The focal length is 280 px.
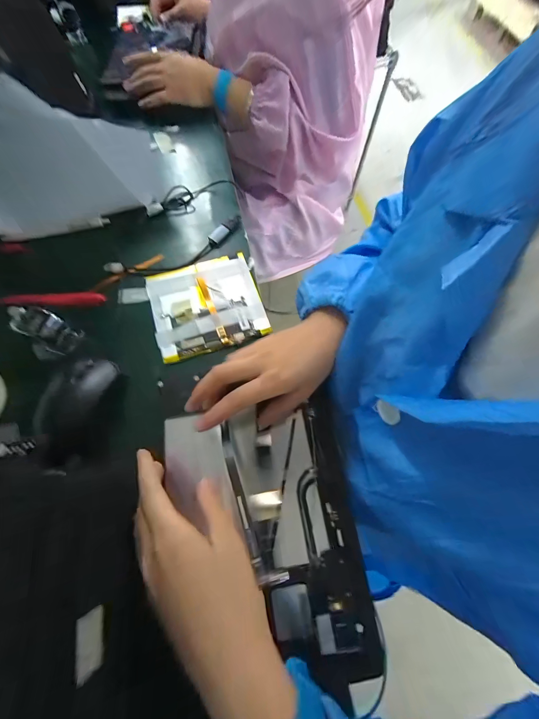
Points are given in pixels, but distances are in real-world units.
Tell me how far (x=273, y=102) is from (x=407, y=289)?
0.455m

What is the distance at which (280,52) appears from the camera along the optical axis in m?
0.601

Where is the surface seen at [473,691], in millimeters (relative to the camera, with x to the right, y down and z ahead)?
(394, 642, 543)

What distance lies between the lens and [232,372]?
0.777ft

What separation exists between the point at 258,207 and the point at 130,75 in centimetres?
30.7

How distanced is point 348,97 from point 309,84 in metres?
0.064

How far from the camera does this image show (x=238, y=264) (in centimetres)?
36.7

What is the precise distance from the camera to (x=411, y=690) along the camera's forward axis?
0.570m

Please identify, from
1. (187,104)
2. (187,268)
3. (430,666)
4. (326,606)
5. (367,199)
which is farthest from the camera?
(367,199)

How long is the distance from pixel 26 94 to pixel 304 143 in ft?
1.239

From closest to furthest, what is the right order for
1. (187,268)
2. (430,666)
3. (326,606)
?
(326,606), (187,268), (430,666)

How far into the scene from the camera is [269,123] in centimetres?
46.6

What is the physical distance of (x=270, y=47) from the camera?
57.8cm

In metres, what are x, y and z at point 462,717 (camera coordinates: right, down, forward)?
(0.354, 0.657, 0.516)

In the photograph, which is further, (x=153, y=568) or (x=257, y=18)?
(x=257, y=18)

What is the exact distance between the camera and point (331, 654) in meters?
0.204

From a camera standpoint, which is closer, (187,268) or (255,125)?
(187,268)

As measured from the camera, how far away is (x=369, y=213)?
176.4cm

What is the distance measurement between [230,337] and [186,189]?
256mm

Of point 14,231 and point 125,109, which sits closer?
point 14,231

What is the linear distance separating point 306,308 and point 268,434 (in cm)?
12.8

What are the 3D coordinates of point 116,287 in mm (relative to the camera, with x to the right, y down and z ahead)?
(-194, -92, 356)

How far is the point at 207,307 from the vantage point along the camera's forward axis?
0.337 metres
